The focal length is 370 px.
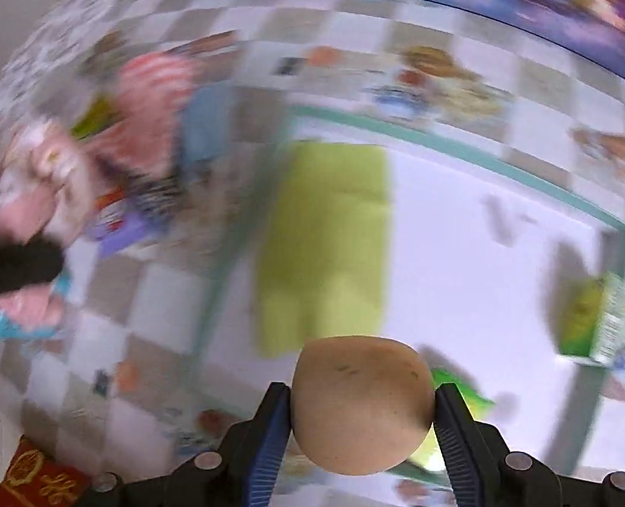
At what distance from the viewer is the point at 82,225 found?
12.6 centimetres

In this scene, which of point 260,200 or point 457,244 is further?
point 260,200

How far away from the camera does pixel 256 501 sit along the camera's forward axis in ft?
0.217

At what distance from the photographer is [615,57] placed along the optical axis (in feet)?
0.861

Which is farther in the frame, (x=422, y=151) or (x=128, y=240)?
(x=128, y=240)

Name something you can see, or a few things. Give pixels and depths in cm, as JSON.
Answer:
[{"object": "white tray", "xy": [500, 293], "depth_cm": 24.7}, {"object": "round tan foam ball", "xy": [360, 403], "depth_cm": 10.1}]

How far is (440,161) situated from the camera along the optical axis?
27.4cm

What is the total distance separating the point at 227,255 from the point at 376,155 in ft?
0.472

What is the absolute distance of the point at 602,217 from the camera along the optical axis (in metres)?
0.225

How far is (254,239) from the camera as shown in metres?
0.287

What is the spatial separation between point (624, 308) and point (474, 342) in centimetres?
15.3

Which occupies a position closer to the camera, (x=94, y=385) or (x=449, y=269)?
(x=449, y=269)

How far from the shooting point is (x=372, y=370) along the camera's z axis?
0.105m

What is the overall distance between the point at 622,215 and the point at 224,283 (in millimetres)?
360

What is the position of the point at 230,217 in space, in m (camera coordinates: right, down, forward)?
(-0.068, -0.030, 0.297)

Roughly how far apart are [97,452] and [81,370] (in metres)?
0.080

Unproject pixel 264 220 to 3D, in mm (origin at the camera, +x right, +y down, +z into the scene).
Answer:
(-39, -27, 291)

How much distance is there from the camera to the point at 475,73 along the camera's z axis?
296 mm
